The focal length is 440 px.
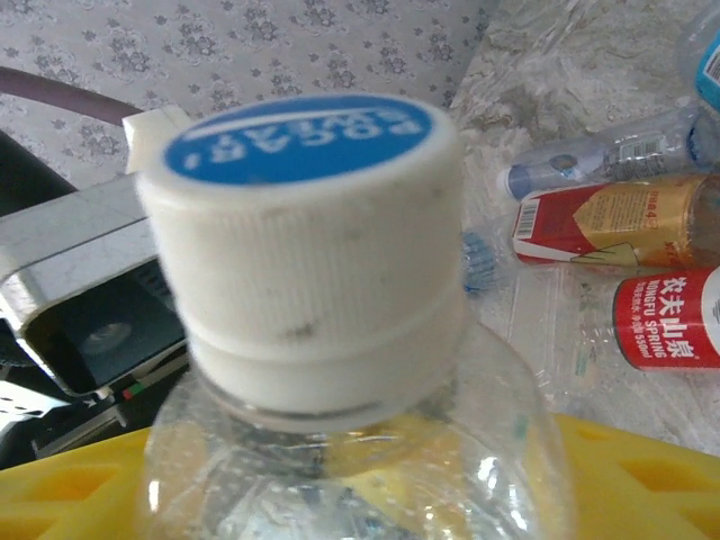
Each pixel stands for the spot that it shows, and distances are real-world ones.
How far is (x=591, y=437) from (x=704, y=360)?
0.225 metres

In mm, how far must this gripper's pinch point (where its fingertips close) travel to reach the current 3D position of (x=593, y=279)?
283

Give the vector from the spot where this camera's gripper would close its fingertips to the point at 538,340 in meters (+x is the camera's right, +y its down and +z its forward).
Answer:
(0.159, 0.028, 0.304)

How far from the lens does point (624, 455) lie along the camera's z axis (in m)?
0.070

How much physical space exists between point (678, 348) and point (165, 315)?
0.273 m

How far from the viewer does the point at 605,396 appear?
33.0 centimetres

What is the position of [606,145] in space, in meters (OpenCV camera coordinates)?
(0.190, -0.097, 0.338)

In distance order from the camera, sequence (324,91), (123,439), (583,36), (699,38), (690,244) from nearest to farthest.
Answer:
(123,439) < (690,244) < (699,38) < (583,36) < (324,91)

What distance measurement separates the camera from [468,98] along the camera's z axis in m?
0.631

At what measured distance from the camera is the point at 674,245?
0.271 m

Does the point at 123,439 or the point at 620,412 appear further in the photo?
the point at 620,412

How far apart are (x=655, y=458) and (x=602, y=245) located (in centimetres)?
27.3

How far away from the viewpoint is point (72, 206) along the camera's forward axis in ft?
0.299

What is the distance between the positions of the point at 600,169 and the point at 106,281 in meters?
0.356

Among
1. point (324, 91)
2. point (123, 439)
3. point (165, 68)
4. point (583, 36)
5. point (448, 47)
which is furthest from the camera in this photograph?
point (448, 47)

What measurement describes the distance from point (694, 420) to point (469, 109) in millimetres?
472

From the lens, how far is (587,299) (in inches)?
12.39

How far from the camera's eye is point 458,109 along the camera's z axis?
0.644 meters

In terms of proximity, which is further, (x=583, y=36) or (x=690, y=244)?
(x=583, y=36)

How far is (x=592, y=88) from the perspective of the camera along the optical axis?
1.445 feet

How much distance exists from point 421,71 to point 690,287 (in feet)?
1.842

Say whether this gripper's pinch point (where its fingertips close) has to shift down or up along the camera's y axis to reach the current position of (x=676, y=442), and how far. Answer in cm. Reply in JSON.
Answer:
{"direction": "down", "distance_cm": 7.7}

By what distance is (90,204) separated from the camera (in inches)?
3.60

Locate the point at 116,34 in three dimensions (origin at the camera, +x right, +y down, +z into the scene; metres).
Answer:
(-0.303, -0.293, 0.538)

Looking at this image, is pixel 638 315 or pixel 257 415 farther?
pixel 638 315

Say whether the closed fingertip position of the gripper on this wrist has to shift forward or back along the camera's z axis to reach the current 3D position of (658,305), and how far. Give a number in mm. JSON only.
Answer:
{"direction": "forward", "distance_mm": 165}

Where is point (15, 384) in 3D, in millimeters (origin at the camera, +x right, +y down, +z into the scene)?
(-150, 49, 188)
